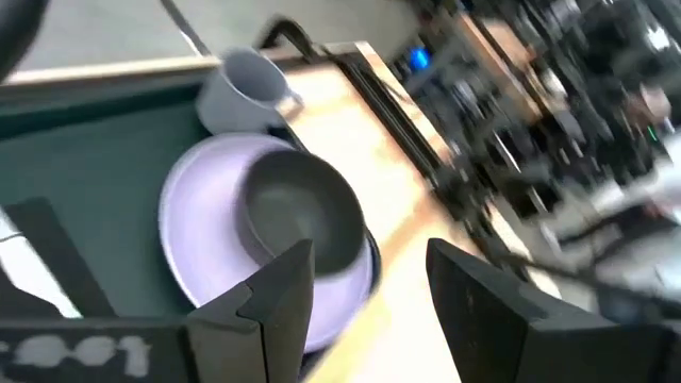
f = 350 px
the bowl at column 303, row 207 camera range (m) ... 0.419
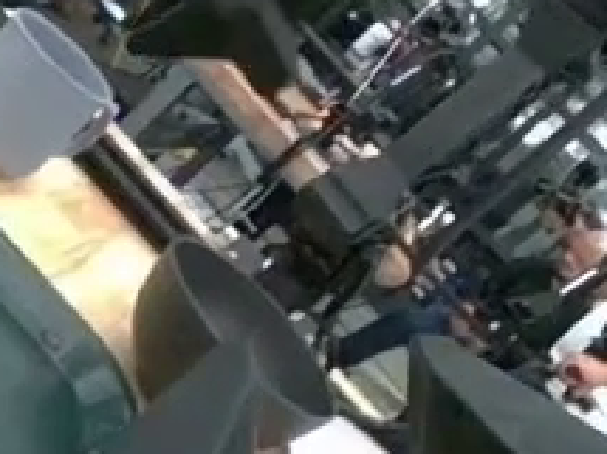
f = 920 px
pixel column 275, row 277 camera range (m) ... 0.770
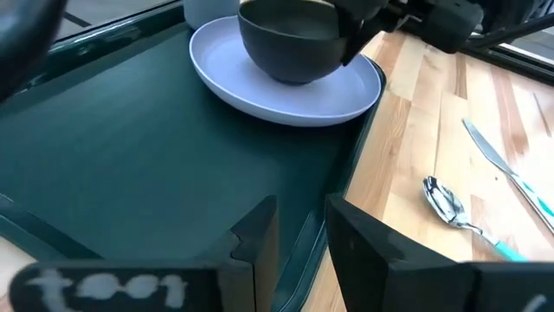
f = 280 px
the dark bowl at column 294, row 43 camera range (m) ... 0.281
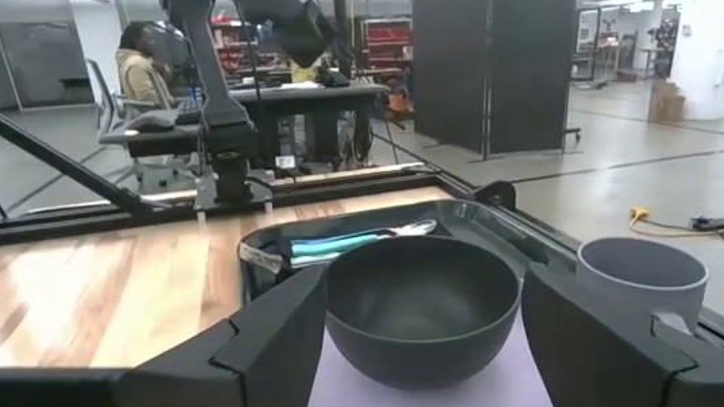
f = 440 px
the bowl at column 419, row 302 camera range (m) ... 0.373
